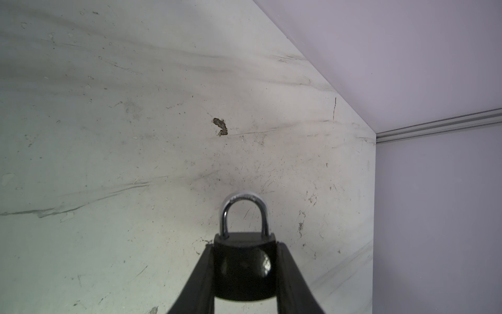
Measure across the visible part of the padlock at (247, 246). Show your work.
True size ≈ 3.1 cm
Edges: (214, 246), (276, 246)
Apparent size = 276 - 214 = 62 px
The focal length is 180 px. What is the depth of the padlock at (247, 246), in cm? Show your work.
Distance from the camera = focal length * true size / apparent size = 180 * 3.1 / 62 = 9.0 cm
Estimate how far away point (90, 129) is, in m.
0.20
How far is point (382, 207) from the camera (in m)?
0.60
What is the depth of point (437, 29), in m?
0.35
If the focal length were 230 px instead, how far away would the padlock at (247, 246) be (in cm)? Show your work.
Distance from the camera = focal length * true size / apparent size = 230 * 3.1 / 62 = 11.5 cm
